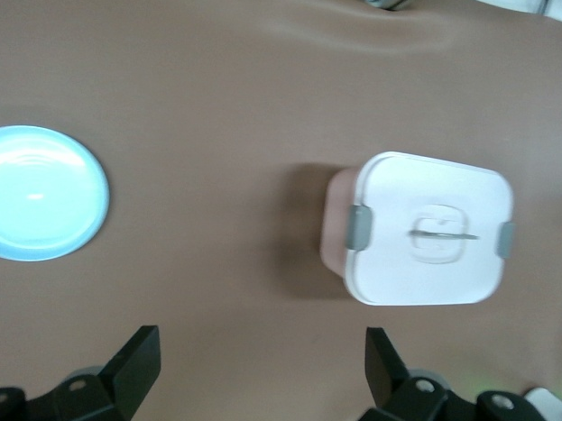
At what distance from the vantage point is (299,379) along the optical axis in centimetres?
67.5

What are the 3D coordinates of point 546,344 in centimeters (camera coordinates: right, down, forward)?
(72.8, 36.9, 94.0)

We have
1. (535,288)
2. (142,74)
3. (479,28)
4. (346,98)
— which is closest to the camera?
(142,74)

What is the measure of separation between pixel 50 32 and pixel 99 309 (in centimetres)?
40.4

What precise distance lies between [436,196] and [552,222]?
57.9 centimetres

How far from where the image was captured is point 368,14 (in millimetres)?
649

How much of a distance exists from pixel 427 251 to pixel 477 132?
0.383m

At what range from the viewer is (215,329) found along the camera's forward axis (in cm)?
60.6

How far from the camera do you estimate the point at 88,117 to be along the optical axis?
511mm

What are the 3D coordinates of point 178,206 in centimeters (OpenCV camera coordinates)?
(-16.6, -0.6, 56.6)

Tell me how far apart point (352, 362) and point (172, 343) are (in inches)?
14.43

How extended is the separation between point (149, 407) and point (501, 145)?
2.977ft

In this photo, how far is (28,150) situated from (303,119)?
16.68 inches

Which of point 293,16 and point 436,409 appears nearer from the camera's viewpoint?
point 436,409

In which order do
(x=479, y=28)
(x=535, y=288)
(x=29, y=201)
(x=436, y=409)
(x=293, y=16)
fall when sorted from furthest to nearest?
(x=535, y=288)
(x=479, y=28)
(x=293, y=16)
(x=29, y=201)
(x=436, y=409)

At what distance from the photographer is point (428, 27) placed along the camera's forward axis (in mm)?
700

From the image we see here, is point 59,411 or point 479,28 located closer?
point 59,411

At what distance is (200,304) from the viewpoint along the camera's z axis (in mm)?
594

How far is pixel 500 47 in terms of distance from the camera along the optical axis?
775 mm

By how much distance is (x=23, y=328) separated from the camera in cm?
50.5

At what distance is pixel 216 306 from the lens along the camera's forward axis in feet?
1.980

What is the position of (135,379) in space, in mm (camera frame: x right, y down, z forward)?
(-53, 62, 127)

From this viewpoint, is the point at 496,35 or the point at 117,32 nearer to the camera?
the point at 117,32
